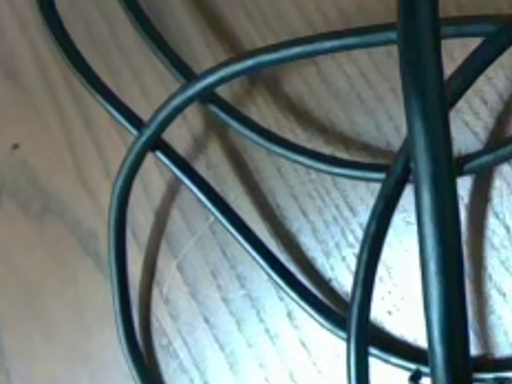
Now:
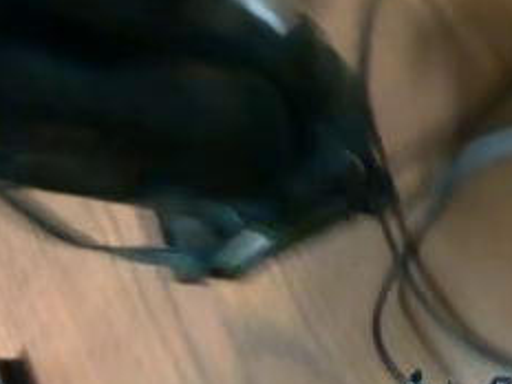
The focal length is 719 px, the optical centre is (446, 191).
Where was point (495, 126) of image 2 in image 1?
out of view
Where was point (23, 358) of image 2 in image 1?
out of view
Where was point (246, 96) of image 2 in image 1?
out of view
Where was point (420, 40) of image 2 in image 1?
out of view
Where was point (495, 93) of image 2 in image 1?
out of view
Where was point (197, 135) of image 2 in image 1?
out of view
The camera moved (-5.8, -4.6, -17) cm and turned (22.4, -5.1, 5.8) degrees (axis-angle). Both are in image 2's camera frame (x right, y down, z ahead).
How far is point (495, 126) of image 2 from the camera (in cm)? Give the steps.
In image 1: out of view, so can't triangulate
Depth ≈ 39.3 cm
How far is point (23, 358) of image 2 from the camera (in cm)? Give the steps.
In image 1: out of view, so can't triangulate
Depth ≈ 53.8 cm
